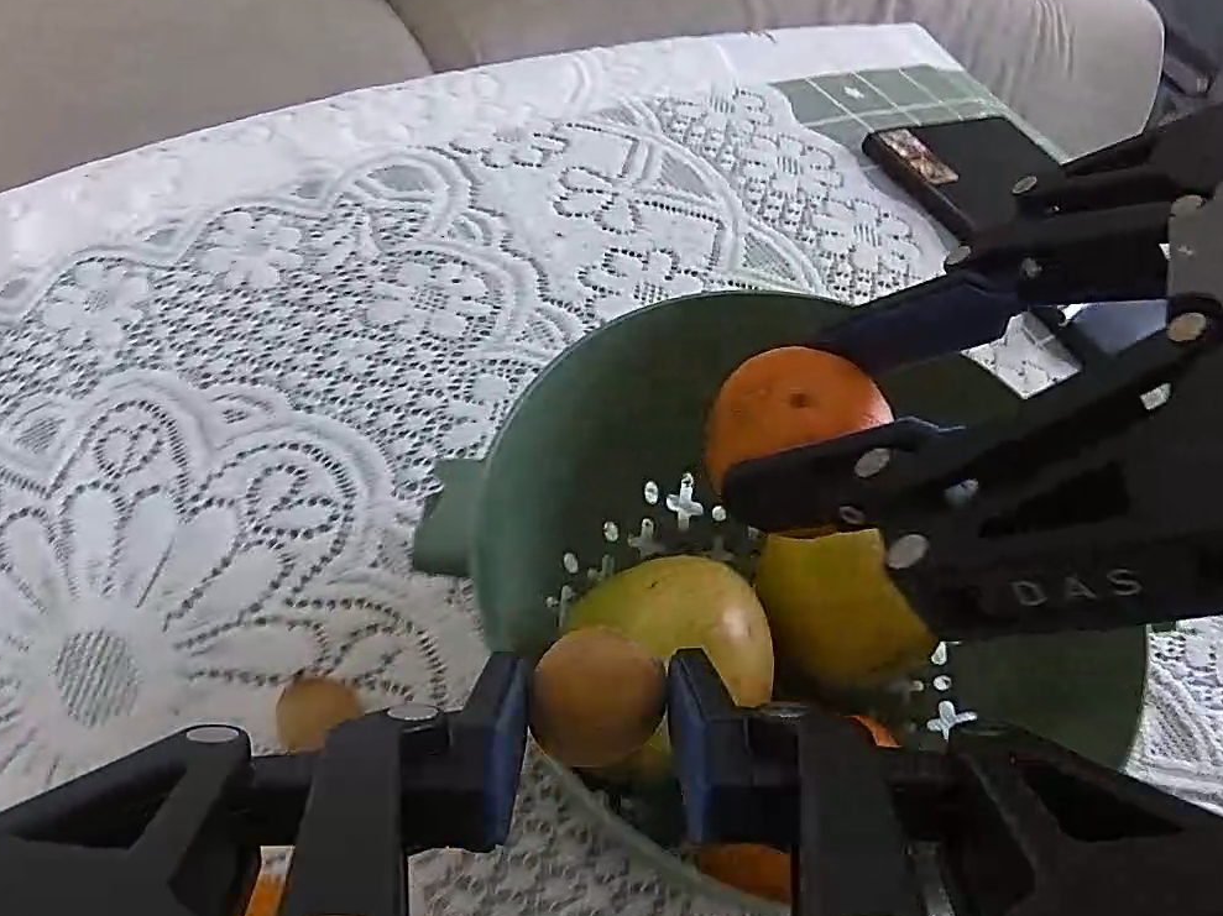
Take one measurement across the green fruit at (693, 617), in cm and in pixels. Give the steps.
Actual span ≈ 5.0 cm
Endpoints: (606, 579), (773, 653)
Apparent span = √((773 - 606)² + (653 - 579)²) = 183 px
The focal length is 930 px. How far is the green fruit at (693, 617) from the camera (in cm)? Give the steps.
Depth = focal length · actual span / apparent span = 930 · 5.0 / 183 = 25.4 cm
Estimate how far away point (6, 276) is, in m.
0.35
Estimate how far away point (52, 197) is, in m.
0.39
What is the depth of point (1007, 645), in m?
0.29
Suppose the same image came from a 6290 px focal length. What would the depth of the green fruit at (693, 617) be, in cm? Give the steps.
Depth = focal length · actual span / apparent span = 6290 · 5.0 / 183 = 171.9 cm
